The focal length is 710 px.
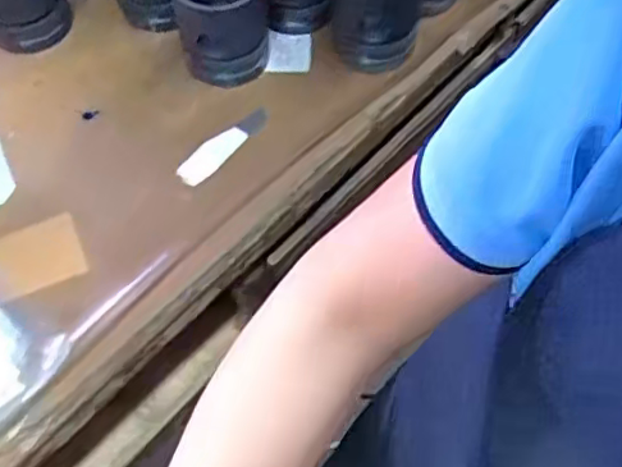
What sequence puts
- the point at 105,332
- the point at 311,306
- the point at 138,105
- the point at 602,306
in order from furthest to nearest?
the point at 138,105 → the point at 105,332 → the point at 311,306 → the point at 602,306

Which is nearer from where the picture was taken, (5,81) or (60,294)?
(60,294)

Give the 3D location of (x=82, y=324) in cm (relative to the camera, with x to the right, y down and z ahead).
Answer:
(-19.7, 7.8, 61.9)

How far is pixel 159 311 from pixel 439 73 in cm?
42.4

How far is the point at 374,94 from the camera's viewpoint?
816mm

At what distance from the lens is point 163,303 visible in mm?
635

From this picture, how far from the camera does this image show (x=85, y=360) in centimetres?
61.3

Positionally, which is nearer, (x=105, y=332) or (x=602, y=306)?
(x=602, y=306)

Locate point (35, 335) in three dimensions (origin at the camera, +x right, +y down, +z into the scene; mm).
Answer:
(-238, 88, 619)

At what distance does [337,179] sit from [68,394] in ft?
1.08

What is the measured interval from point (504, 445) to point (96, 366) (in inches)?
14.62

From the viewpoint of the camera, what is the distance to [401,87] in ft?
2.57

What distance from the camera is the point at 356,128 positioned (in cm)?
73.2

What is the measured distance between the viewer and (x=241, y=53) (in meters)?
0.76

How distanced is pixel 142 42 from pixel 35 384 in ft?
1.29

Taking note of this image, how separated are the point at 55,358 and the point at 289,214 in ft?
0.82

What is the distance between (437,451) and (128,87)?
0.49 metres

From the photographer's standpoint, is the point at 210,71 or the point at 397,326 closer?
the point at 397,326

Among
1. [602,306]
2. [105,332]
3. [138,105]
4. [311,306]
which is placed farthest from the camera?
[138,105]

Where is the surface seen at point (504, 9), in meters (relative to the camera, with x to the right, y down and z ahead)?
(0.228, -0.263, 0.823)

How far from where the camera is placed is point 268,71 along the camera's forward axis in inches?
30.82

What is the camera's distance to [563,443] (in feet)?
1.04

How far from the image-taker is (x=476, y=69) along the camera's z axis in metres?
0.85
